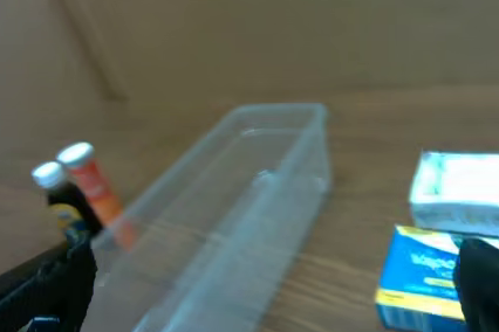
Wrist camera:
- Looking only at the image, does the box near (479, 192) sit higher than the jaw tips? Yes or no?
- yes
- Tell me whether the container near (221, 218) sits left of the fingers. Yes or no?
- yes
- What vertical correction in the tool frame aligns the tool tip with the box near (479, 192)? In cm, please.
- 12.7cm down
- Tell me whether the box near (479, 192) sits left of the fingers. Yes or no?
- no
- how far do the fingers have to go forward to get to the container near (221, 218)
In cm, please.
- 30.3cm
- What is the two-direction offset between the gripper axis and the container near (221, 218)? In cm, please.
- 6.1cm to the left, then 23.1cm down
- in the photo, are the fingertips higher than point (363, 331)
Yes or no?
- yes
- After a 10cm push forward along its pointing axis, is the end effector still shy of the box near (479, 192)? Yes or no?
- yes
